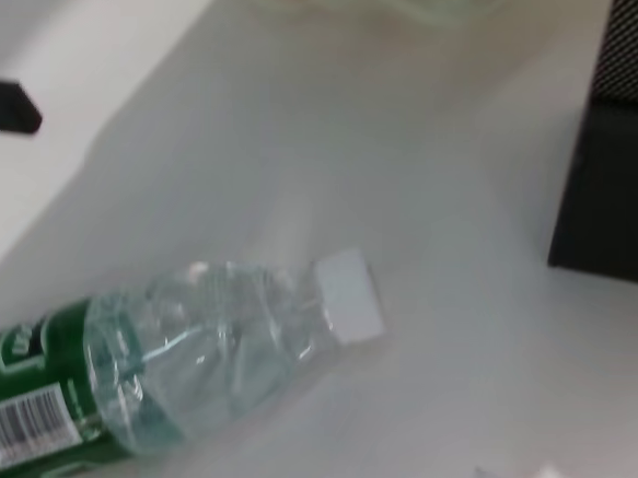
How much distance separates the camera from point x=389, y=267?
0.269 m
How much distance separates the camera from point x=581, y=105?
0.273 m
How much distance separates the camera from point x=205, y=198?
0.302 m
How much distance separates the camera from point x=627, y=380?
0.233 m
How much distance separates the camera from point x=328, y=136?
0.298 m
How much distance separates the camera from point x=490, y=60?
0.290 m
